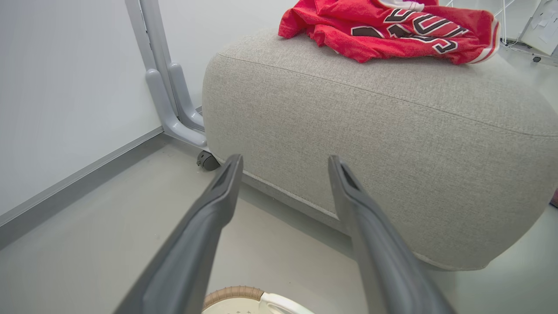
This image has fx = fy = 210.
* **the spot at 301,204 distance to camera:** 15.1 inches
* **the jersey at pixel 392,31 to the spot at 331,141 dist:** 6.8 inches
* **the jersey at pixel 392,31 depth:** 11.3 inches
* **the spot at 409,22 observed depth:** 10.4 inches
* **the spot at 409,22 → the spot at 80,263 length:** 25.8 inches
